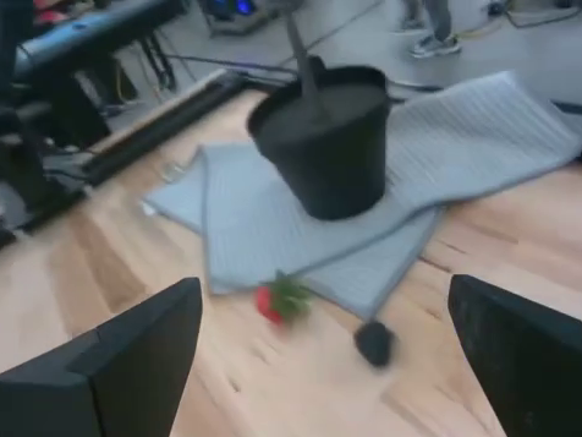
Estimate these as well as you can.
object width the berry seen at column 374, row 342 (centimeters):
2.6
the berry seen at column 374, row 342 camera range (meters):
0.240
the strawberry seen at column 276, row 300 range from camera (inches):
11.0
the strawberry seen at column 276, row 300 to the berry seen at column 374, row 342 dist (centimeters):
7.5
